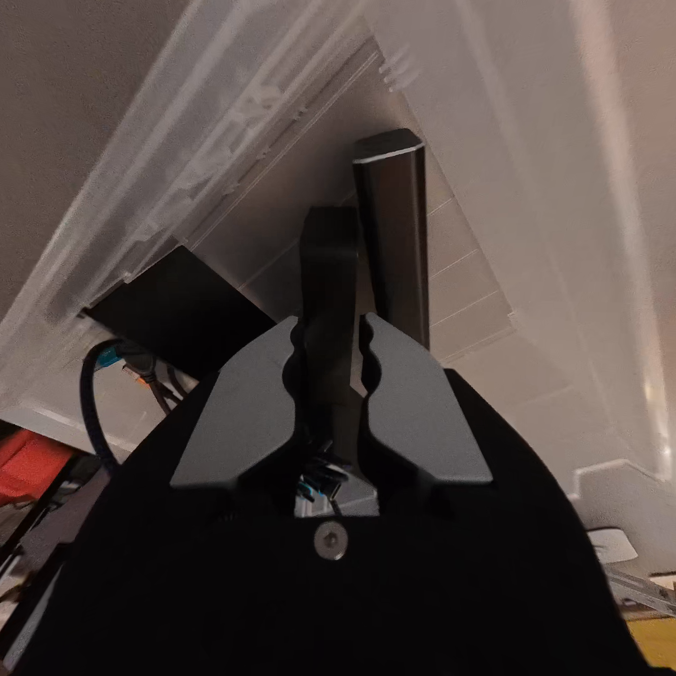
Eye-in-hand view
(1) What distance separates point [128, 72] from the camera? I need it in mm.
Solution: Point [128, 72] sits about 118 millimetres away.
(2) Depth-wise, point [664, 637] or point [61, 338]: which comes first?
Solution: Point [61, 338] is nearer the lens.
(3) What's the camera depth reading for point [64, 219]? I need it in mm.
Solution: About 156 millimetres from the camera.
